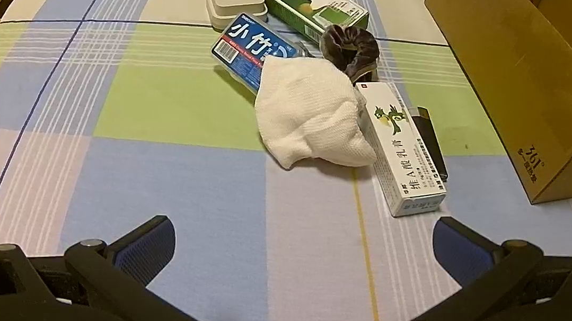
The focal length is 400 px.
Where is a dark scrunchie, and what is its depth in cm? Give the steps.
Location: (351, 50)
Endpoints: (326, 27), (376, 70)
Apparent size = sqrt((376 - 326)^2 + (70 - 27)^2) = 66 px
Real size ≈ 6.3 cm
Distance = focal length * real size / apparent size = 400 * 6.3 / 66 = 38.2 cm
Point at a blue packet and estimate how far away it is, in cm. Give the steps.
Location: (248, 50)
Endpoints: (236, 77), (272, 31)
Apparent size = sqrt((272 - 236)^2 + (77 - 31)^2) = 58 px
Real size ≈ 5.1 cm
Distance = focal length * real size / apparent size = 400 * 5.1 / 58 = 35.2 cm
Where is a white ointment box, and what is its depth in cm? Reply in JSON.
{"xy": [400, 148], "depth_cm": 30.1}
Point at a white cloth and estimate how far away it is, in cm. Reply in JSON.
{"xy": [312, 116], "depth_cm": 28.8}
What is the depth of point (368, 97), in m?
0.336
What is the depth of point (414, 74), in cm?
41.4
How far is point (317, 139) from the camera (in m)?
0.284
